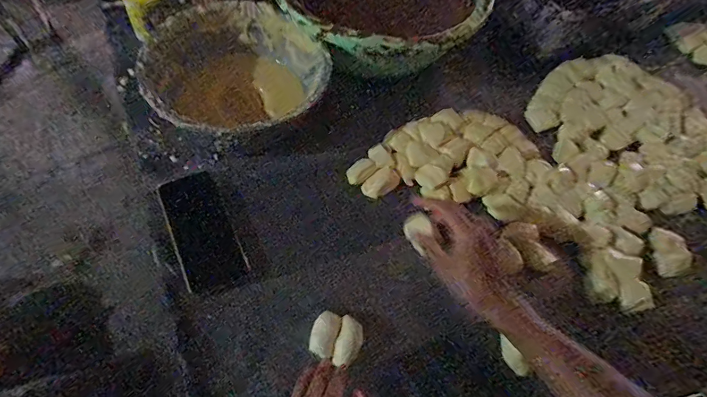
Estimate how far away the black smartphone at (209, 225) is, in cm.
55.7
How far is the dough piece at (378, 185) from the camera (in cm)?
59.4
